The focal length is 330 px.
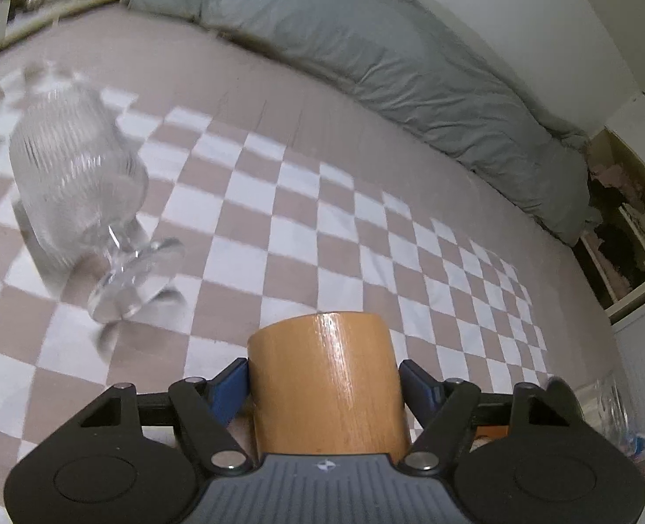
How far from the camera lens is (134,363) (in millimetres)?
144

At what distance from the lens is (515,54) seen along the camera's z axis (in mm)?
999

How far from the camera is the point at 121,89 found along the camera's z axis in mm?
356

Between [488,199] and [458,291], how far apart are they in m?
0.712

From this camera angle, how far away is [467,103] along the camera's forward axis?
0.920m

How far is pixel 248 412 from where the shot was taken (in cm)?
16.1

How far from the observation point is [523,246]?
845 mm

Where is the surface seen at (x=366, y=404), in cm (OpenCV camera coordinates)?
(1.7, 5.5, 11.8)

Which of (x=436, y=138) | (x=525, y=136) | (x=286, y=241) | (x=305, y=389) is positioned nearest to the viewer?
(x=305, y=389)

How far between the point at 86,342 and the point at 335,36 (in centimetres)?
85.3

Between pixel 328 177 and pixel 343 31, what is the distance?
0.632m

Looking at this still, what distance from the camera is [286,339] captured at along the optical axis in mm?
130

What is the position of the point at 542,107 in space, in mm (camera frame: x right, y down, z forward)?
(997, -733, 1131)

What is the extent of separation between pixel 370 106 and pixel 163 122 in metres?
0.709

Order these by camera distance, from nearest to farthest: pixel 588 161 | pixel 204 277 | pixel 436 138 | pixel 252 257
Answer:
pixel 204 277
pixel 252 257
pixel 436 138
pixel 588 161

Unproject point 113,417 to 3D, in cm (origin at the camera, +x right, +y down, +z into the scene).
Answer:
(-6.4, 4.5, 7.6)

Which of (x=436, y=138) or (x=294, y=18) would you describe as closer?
(x=294, y=18)

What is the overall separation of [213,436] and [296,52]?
0.857 m

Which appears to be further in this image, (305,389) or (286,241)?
(286,241)

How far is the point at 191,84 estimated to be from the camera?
0.453 m

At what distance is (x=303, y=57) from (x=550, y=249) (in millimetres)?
1077

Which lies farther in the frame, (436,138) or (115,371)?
(436,138)

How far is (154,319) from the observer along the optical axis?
164mm
